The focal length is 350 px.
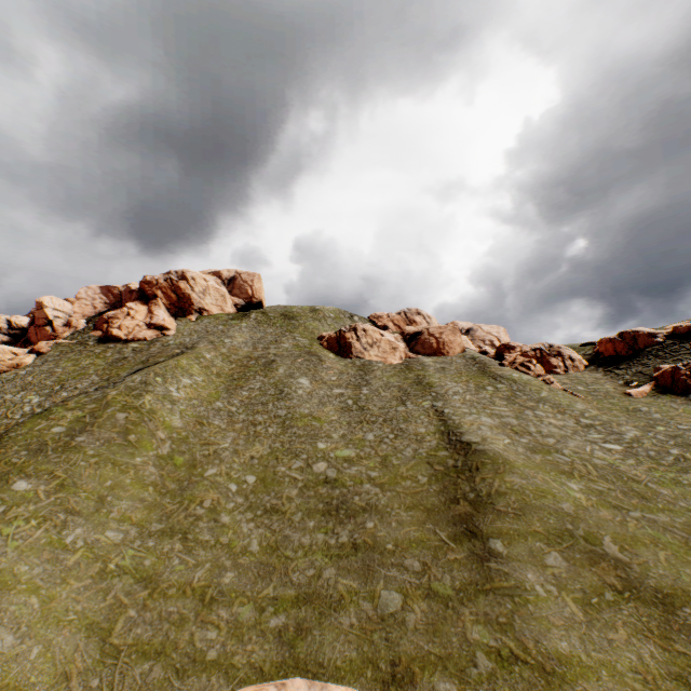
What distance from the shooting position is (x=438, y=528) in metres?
21.0

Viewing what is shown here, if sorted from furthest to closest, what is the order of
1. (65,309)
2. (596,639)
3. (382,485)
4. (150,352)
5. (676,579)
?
1. (65,309)
2. (150,352)
3. (382,485)
4. (676,579)
5. (596,639)

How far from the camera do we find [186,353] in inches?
2094

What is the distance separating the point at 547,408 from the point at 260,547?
3128cm

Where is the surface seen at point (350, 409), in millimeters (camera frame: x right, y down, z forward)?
(552, 7304, 39281)

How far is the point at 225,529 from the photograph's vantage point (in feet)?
74.9

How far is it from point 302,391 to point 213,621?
27431mm

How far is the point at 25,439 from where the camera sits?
1083 inches

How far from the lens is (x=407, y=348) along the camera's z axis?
60.2m

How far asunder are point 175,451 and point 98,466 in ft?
18.4

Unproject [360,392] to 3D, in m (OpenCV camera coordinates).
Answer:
(1.84, 5.93, 43.59)

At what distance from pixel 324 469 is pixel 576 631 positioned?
1827 cm

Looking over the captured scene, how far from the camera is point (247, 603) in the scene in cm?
1773

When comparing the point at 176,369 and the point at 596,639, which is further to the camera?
the point at 176,369

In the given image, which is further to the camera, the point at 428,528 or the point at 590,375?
the point at 590,375

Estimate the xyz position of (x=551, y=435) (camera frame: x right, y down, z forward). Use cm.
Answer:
(1834, 804, 3081)

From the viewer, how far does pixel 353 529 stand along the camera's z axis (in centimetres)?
2192

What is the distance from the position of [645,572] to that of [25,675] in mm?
27367

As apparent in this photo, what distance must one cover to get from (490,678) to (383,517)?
10.1 m

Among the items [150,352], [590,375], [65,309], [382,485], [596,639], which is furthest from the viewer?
[65,309]

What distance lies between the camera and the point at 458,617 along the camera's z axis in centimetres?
1548

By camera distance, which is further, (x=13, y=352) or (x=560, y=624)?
(x=13, y=352)

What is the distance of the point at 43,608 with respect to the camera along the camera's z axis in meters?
15.9
